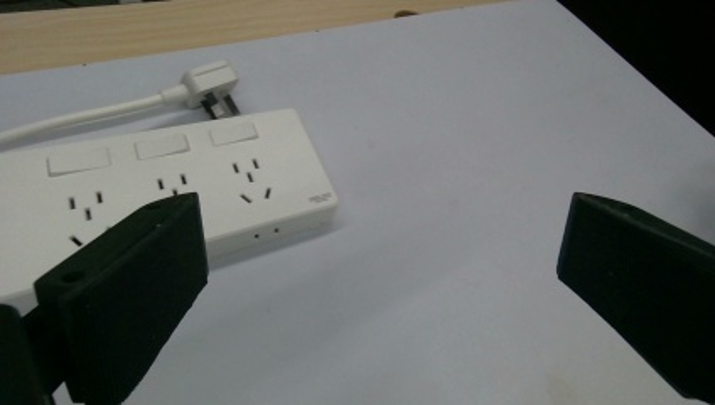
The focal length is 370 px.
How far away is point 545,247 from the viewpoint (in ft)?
0.944

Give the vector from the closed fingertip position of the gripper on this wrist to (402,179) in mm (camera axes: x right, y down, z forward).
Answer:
(25, -20, 176)

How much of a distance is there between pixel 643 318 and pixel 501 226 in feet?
0.728

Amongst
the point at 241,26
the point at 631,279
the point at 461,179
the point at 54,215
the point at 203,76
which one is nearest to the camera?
the point at 631,279

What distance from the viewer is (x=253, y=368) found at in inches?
7.80

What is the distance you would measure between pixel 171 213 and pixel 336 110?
24.5 cm

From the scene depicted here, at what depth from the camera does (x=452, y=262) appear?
25.9 centimetres

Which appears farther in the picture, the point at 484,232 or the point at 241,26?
the point at 241,26

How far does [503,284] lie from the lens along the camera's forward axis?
0.260 metres

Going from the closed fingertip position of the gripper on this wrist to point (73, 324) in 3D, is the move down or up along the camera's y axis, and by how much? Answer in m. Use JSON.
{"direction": "down", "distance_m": 0.016}

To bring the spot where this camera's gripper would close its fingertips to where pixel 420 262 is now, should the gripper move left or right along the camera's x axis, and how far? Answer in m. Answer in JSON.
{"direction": "right", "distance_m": 0.034}

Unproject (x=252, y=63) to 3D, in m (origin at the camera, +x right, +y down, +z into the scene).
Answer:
(-0.092, -0.121, 0.316)

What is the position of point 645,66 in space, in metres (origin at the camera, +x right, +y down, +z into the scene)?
(0.435, -0.206, 0.549)

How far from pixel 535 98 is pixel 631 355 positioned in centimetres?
25.6

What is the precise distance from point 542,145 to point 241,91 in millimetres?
279

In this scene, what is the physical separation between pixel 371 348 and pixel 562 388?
0.128 meters

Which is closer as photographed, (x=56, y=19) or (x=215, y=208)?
(x=215, y=208)

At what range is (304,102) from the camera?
30.7 centimetres

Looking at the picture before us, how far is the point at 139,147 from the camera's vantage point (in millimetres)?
221

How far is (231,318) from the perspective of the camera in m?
0.208

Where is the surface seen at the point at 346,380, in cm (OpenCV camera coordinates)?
(-0.6, 10.0, 20.6)

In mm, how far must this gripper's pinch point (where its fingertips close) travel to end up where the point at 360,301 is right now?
134

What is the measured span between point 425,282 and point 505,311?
2.33 inches

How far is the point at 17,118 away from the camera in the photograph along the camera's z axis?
0.239 m

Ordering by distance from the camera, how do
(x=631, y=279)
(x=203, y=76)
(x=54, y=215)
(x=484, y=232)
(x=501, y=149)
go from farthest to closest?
1. (x=501, y=149)
2. (x=484, y=232)
3. (x=203, y=76)
4. (x=54, y=215)
5. (x=631, y=279)

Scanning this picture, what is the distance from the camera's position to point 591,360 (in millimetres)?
247

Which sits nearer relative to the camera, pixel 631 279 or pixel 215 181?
pixel 631 279
